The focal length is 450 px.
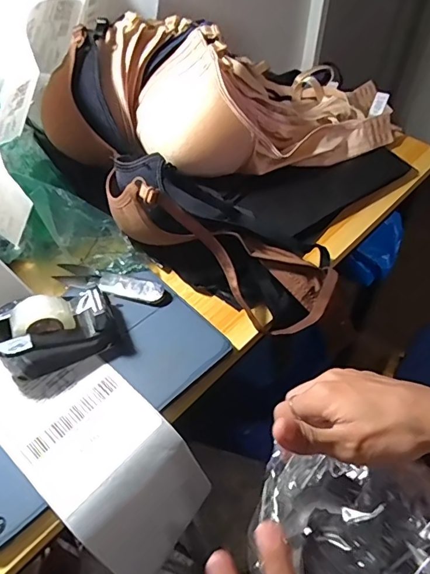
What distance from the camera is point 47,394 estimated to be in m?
0.39

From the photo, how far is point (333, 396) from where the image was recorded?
308 millimetres

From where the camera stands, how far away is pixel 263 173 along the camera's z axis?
0.54 metres

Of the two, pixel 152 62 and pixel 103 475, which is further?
pixel 152 62

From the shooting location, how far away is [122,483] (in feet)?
1.15

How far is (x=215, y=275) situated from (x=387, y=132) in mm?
322

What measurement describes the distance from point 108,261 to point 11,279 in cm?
10.3

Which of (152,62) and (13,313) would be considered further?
(152,62)

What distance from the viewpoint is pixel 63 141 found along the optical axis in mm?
503

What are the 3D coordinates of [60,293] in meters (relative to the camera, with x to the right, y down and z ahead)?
(-0.156, 0.006, 0.457)

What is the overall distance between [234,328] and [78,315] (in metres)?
0.15

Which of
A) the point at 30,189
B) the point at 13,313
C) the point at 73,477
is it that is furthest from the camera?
the point at 30,189

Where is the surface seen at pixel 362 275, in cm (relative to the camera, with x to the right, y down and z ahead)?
(21.5, -1.7, 66.0)

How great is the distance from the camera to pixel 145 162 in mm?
406

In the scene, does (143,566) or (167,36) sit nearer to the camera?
(143,566)

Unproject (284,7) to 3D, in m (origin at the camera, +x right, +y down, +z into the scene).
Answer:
(0.130, -0.525, 0.853)

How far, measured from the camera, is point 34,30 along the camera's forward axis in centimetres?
47.6

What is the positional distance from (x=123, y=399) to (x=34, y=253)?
0.20 m

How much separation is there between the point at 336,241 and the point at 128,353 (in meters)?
0.36

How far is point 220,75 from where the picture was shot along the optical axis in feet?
1.51

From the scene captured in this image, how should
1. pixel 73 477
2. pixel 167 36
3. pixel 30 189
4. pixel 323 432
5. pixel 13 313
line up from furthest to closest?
pixel 167 36 → pixel 30 189 → pixel 13 313 → pixel 73 477 → pixel 323 432

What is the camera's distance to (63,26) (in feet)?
1.62

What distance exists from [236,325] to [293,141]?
0.828 ft
